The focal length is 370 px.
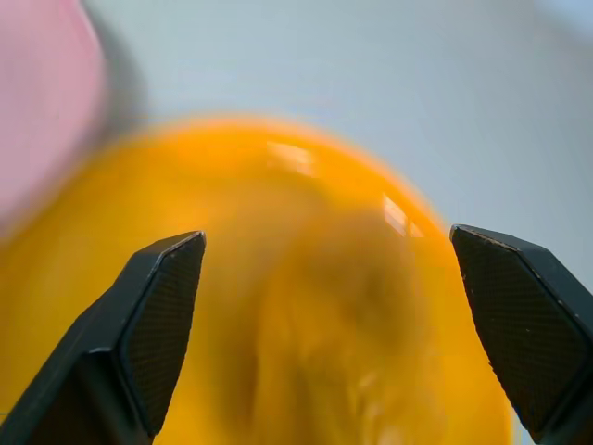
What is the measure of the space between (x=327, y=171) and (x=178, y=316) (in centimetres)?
11.3

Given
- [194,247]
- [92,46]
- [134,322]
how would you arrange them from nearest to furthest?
[134,322], [194,247], [92,46]

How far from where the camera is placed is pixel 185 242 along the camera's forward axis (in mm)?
88

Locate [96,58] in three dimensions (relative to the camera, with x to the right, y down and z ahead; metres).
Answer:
(-0.085, -0.071, 0.158)

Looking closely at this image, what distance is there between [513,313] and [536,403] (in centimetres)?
1.7

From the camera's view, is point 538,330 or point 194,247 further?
point 194,247

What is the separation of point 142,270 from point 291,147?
0.12 meters

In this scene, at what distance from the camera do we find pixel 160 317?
7.1 cm

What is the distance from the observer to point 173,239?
0.293 feet

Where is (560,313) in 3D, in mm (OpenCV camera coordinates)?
(46, 16, 62)

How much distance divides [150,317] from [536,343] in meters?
0.07

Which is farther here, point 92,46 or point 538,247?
point 92,46

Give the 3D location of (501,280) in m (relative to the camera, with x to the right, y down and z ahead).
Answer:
(0.046, 0.013, 0.079)

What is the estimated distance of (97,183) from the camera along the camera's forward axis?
0.433ft

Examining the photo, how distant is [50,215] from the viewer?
12.1 centimetres

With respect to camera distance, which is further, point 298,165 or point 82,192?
point 298,165

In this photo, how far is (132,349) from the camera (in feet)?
0.20

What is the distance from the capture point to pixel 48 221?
0.12 meters

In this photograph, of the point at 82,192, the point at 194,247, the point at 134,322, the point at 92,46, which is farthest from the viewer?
the point at 92,46

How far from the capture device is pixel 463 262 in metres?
0.10

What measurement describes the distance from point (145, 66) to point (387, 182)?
134mm

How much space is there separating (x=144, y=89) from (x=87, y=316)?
14.3 centimetres

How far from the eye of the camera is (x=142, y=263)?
0.238 feet
